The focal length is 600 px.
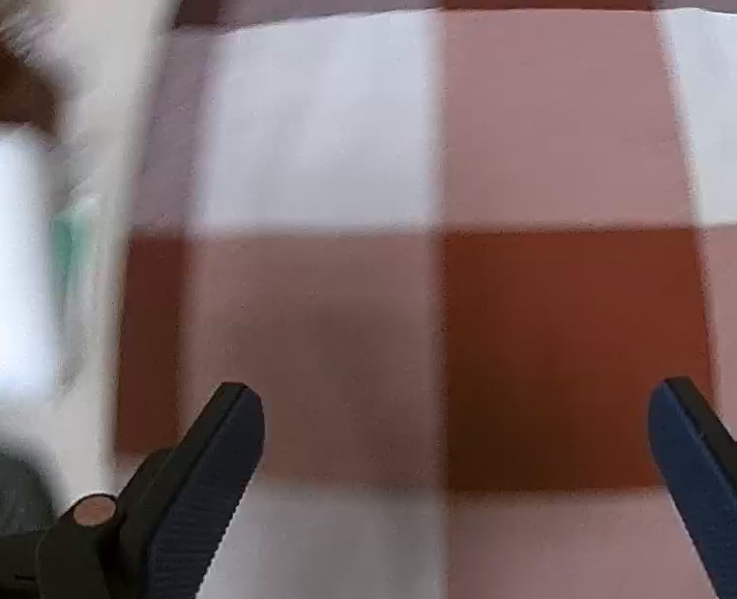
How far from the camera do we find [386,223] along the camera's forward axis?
239mm

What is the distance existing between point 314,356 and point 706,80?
0.676ft

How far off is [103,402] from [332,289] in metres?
0.123

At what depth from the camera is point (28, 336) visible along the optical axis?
228 mm

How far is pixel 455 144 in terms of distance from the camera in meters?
0.238

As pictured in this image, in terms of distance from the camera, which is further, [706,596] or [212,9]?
[212,9]

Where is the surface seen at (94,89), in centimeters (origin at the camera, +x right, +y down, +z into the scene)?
(-15.7, -11.0, 29.2)

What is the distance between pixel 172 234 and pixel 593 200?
0.602 feet

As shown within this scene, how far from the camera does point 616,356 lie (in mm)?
210

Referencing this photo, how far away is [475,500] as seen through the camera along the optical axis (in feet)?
0.699

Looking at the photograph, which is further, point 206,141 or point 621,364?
point 206,141

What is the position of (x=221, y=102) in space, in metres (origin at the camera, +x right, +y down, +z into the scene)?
(-0.073, -0.092, 0.268)

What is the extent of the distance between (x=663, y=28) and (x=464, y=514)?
0.227 meters

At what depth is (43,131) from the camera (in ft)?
0.877

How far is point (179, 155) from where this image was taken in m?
0.268

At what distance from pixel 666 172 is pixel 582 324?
7.3cm

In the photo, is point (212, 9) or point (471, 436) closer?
point (471, 436)

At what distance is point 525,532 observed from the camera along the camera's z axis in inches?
8.14

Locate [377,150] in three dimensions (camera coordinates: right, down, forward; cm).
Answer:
(0.3, -6.2, 24.5)

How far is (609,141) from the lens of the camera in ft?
0.733

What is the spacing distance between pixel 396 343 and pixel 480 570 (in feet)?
0.310
